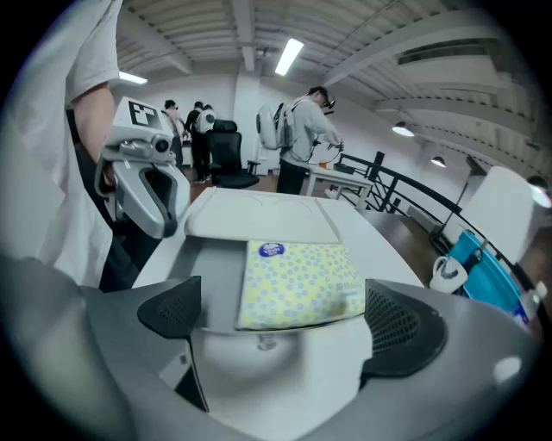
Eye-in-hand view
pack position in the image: column 297, row 280
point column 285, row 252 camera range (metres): 0.165
